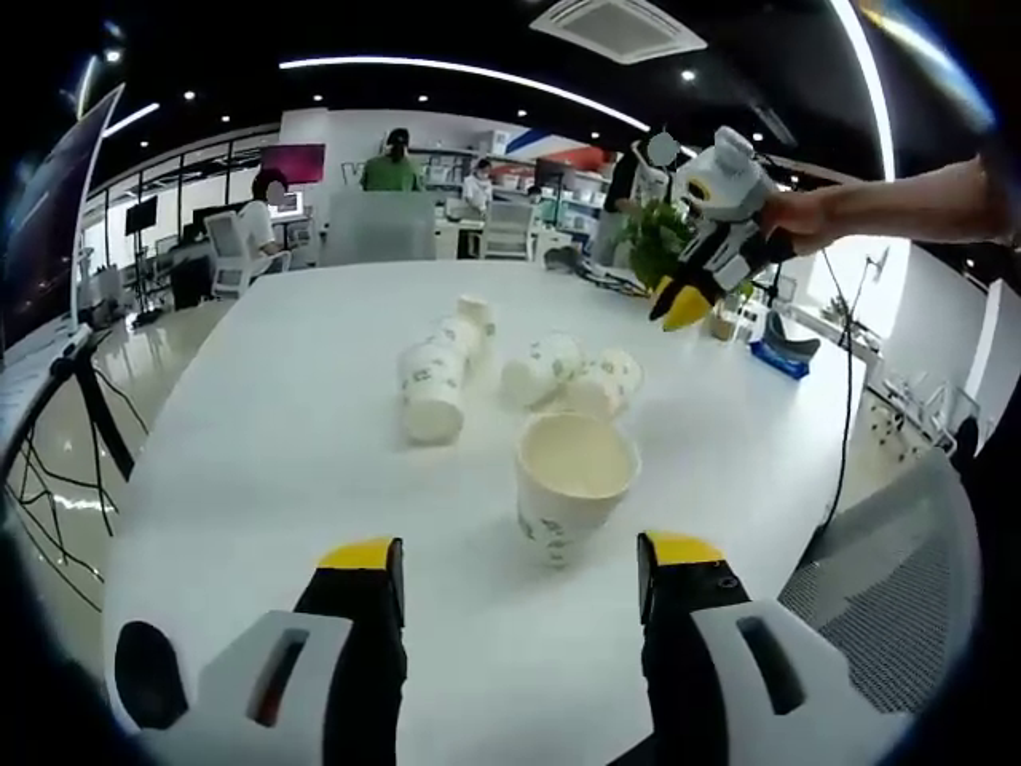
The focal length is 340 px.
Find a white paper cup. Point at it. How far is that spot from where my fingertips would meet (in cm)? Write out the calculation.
Where the fingertips would meet: at (513, 513), depth ≈ 12.4 cm
White paper cup: at (608, 382), depth ≈ 34.8 cm
Forward = object depth - fingertip depth = 34.8 - 12.4 = 22.4 cm
Right of the fingertips ≈ 9.6 cm
Down from the fingertips ≈ -5.2 cm
Total distance = √(forward² + right² + down²) = √(22.4² + 9.6² + (-5.2)²) = 24.9 cm
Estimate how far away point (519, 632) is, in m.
0.16
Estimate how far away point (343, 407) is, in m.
0.33
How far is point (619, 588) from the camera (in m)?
0.20
